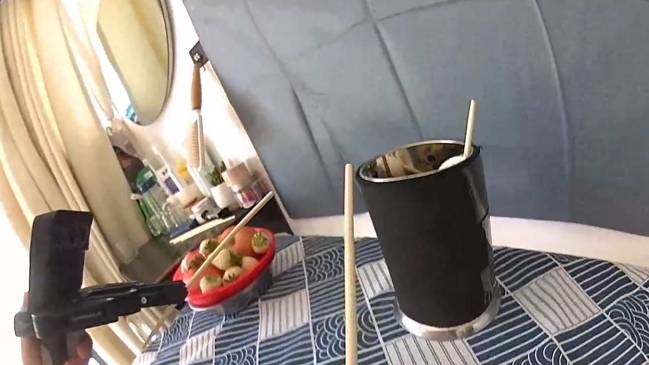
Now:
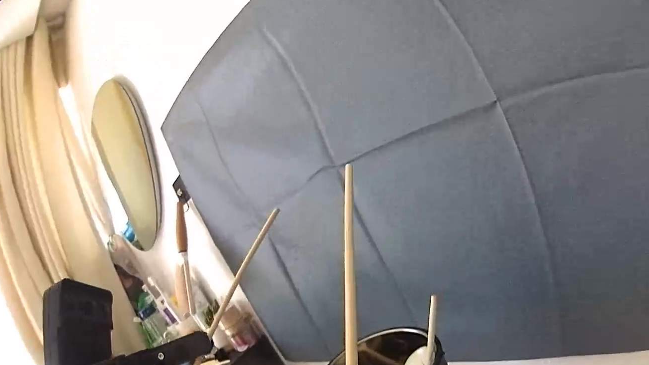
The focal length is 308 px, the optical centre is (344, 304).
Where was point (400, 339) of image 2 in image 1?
[433, 155]
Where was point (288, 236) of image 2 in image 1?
[313, 84]
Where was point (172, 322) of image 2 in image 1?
[172, 193]
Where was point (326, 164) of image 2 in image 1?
[363, 18]
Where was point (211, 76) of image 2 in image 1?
out of view
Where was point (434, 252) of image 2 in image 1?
[460, 100]
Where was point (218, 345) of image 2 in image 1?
[221, 204]
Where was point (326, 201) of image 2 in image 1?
[358, 50]
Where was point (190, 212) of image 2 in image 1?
[206, 73]
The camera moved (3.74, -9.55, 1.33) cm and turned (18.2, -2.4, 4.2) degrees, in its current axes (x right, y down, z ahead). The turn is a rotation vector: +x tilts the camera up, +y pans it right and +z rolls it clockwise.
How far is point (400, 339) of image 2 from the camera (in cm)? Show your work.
Match in image 1: (433, 155)
Lens distortion: too large to triangulate
Depth by eye ≈ 27.3 cm
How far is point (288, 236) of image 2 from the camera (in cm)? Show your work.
Match in image 1: (313, 84)
Lens distortion: too large to triangulate
Depth by eye ≈ 46.8 cm
